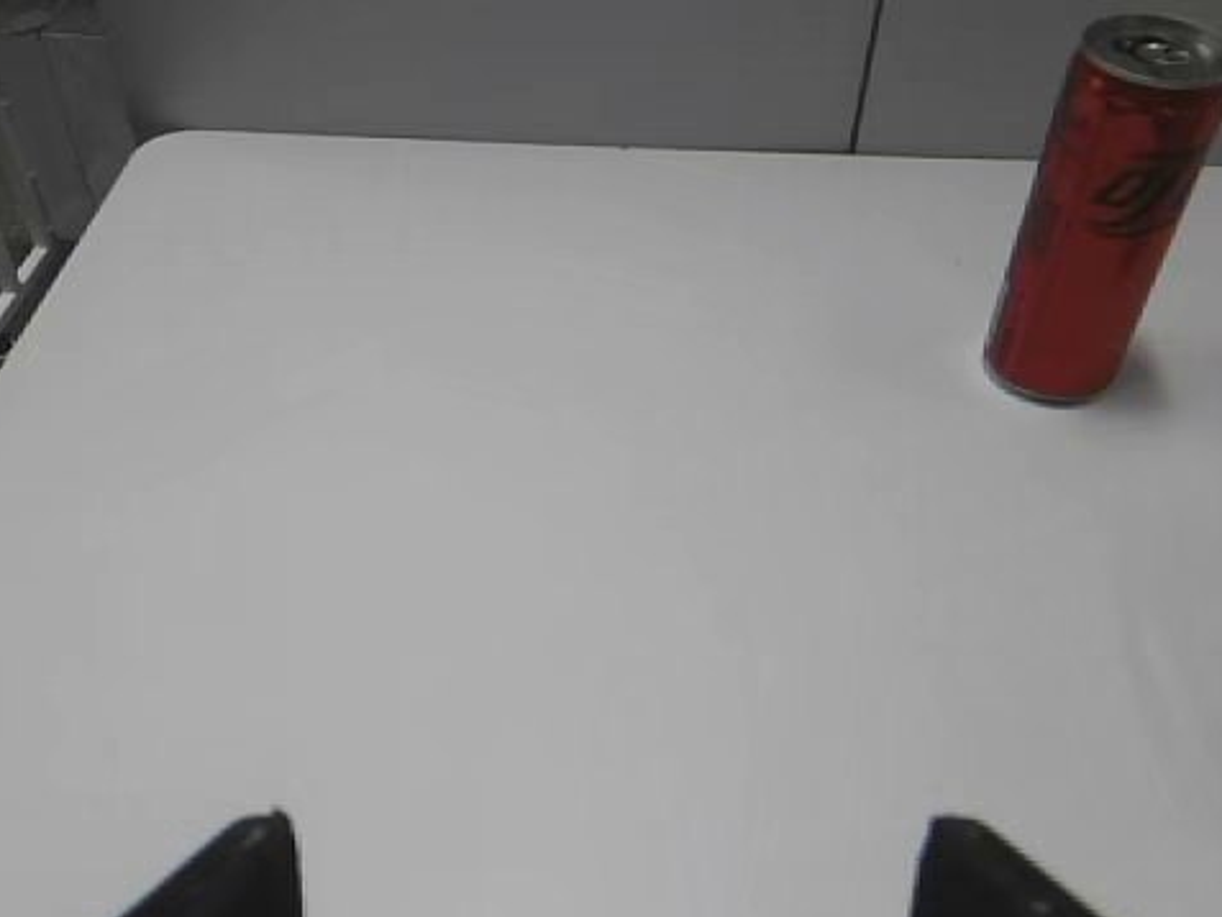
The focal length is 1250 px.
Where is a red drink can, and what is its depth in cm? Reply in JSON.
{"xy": [1102, 211], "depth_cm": 47.1}
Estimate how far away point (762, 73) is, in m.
0.647
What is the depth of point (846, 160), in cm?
67.4
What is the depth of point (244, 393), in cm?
54.5
